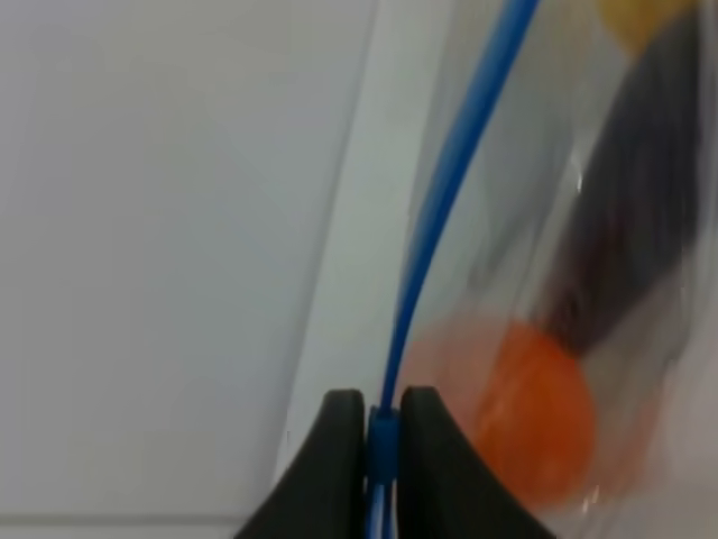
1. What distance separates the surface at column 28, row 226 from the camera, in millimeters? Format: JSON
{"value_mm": 452}
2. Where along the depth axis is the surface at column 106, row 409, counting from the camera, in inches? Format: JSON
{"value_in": 18.7}
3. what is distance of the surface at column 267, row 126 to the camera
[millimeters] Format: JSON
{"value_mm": 520}
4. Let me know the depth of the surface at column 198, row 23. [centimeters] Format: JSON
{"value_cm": 48.4}
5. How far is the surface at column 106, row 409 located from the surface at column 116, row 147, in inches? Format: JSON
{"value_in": 7.1}
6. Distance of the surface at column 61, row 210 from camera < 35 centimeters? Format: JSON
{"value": false}
